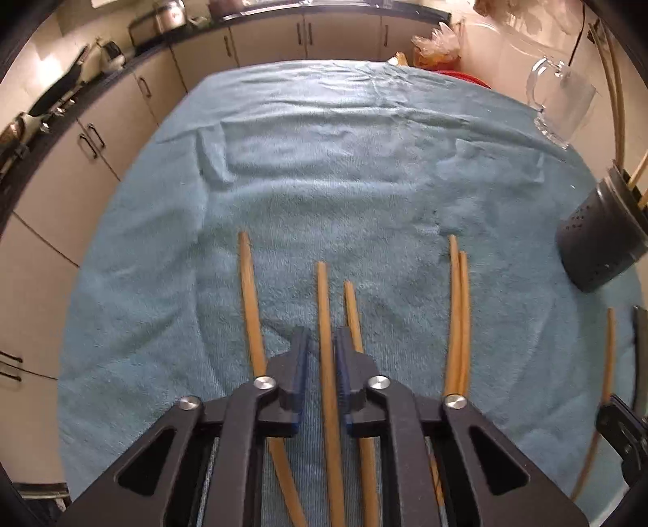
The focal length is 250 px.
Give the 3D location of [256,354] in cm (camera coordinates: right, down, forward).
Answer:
(-3.4, 4.4, 12.0)

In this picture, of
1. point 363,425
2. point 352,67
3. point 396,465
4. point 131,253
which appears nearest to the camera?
point 396,465

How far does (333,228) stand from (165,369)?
0.453ft

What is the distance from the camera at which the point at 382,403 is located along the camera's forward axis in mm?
71

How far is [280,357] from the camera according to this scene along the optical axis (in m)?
0.097

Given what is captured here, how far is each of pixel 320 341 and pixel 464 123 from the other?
0.938 ft

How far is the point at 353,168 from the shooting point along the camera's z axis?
0.182 m

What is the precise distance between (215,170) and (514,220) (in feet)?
0.846

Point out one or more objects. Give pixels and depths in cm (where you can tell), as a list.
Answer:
- glass mug (563, 106)
- blue towel (324, 162): 18.5 cm

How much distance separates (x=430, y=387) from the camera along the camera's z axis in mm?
114

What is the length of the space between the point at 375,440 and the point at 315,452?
0.031 m

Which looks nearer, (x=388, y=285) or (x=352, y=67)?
(x=388, y=285)

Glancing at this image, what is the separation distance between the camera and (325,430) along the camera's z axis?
10.5cm

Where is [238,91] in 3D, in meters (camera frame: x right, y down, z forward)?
(-0.114, -0.244, 0.263)

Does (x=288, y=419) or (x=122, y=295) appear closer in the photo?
(x=288, y=419)

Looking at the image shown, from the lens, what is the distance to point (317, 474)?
9.5 centimetres

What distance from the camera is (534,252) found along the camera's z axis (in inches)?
5.79

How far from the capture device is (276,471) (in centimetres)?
9.4
